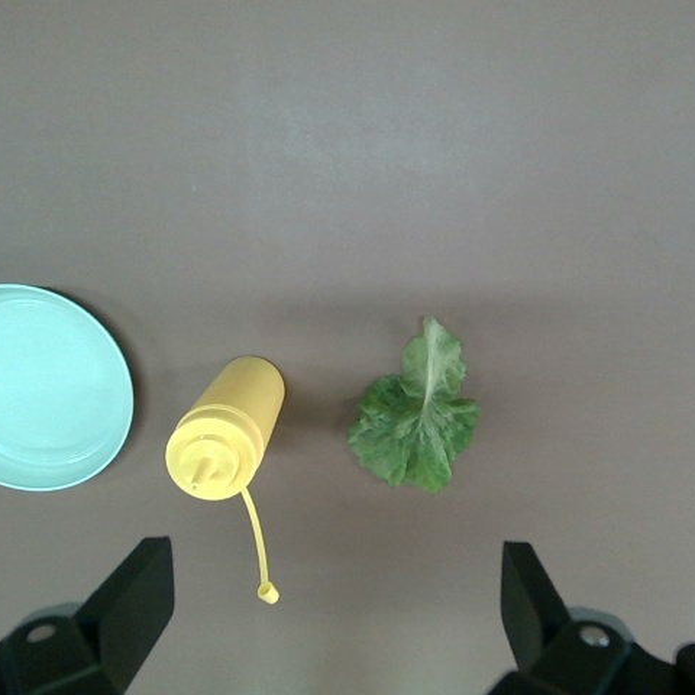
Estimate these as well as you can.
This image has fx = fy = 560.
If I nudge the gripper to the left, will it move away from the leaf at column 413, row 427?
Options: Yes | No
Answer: Yes
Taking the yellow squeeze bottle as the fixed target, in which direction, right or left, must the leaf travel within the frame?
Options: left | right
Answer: left
